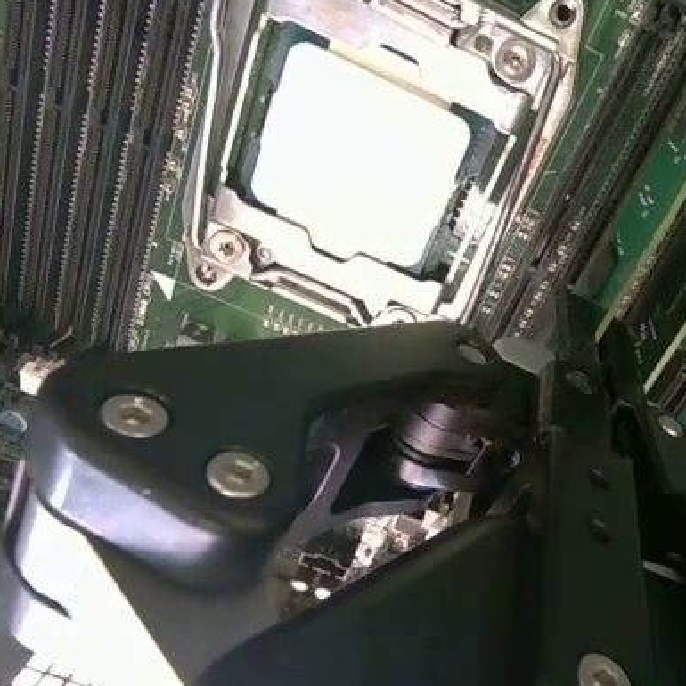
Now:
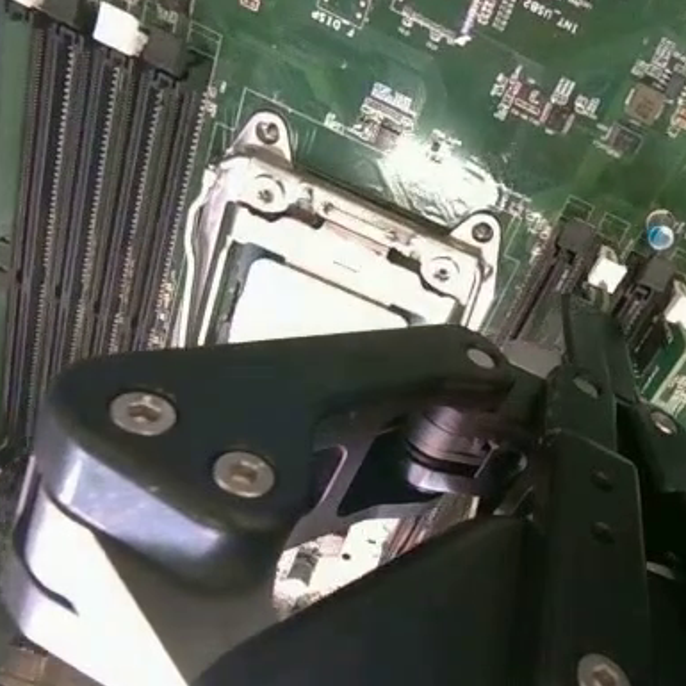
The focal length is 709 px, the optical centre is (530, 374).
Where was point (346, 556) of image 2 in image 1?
hidden
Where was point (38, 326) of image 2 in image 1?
[34, 151]
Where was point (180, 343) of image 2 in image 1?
[200, 173]
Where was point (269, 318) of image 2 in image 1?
[307, 123]
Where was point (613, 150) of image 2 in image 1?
out of view
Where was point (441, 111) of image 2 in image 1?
out of view
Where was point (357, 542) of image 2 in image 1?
hidden
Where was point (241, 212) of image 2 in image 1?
out of view
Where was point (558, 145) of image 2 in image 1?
out of view
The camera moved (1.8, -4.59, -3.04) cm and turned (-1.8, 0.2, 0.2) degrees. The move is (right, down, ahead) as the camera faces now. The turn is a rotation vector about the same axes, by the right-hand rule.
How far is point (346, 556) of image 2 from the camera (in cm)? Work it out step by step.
In image 1: hidden, so can't triangulate
Depth by eye ≈ 23.6 cm
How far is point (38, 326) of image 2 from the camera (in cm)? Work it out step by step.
In image 1: (34, 151)
Lens distortion: too large to triangulate
Depth by eye ≈ 19.9 cm
